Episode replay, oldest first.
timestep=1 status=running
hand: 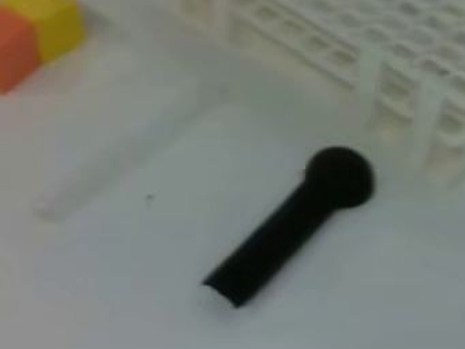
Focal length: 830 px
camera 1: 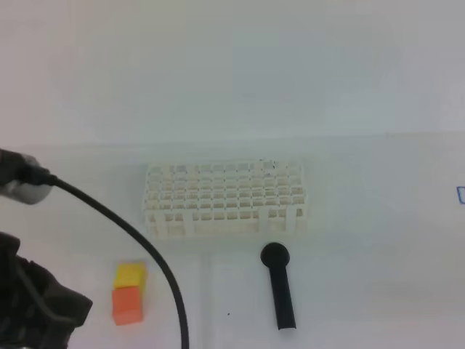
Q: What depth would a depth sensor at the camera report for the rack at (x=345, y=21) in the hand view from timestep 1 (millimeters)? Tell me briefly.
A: Roughly 493 mm.
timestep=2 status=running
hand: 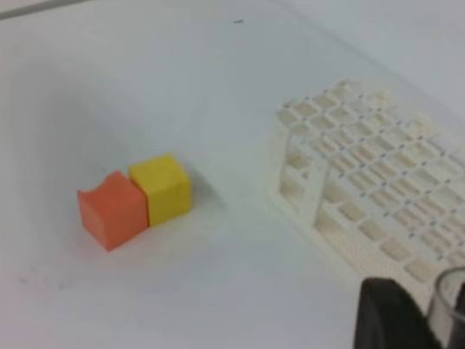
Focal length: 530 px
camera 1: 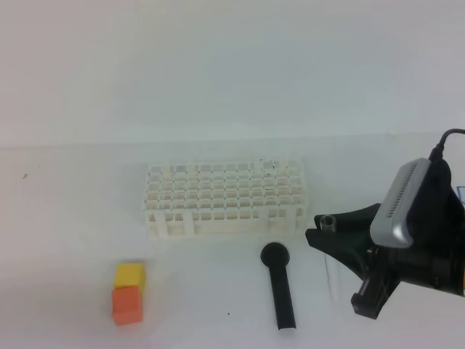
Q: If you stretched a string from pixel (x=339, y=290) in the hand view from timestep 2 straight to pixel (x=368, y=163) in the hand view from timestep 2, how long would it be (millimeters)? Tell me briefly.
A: Around 88 mm.
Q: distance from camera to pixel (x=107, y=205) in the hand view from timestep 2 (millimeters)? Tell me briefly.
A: 365 mm or so.
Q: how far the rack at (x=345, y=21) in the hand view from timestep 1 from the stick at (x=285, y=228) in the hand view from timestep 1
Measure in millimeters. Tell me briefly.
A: About 130 mm apart.
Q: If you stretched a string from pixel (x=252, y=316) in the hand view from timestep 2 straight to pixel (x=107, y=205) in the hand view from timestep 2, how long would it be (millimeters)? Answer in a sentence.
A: The distance is about 125 mm.
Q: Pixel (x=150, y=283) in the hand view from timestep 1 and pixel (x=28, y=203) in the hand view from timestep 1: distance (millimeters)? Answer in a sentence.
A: I get 85 mm.
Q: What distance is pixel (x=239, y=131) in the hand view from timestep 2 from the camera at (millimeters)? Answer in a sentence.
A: The depth is 485 mm.
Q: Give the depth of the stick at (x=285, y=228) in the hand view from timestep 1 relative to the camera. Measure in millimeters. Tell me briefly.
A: Somewhere near 461 mm.
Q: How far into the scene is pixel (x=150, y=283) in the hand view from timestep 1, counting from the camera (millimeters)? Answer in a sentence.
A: It's roughly 442 mm from the lens.
